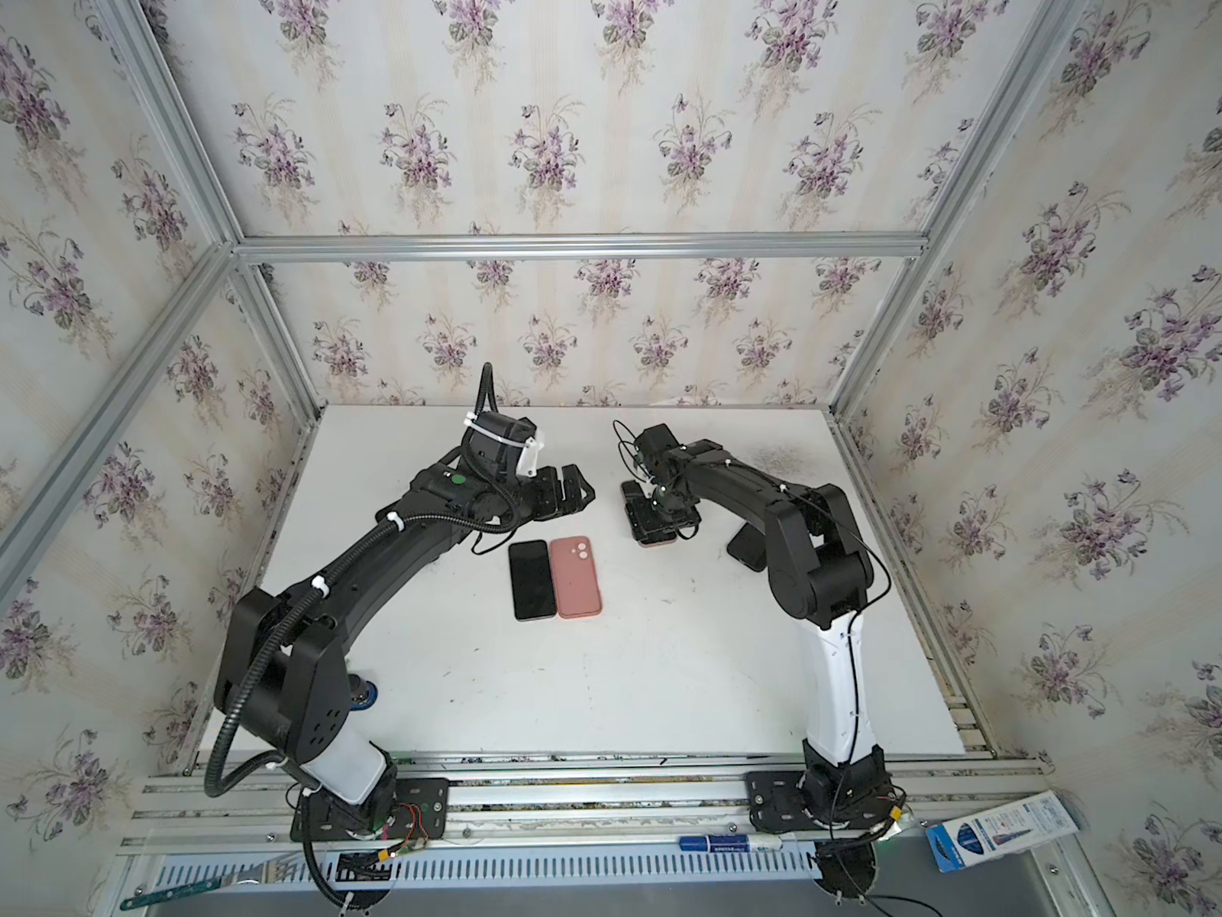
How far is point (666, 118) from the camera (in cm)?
88.4
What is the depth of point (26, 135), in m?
0.61
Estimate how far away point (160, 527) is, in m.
0.81
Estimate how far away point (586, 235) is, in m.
1.02
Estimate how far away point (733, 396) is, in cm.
128.1
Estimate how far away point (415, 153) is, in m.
0.92
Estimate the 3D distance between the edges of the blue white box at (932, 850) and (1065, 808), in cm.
19.4
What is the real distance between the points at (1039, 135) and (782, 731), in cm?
92.6
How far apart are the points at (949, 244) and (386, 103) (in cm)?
96.6
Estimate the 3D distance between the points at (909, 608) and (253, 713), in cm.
98.7
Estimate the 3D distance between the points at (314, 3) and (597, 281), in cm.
59.3
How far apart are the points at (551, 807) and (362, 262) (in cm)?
96.8
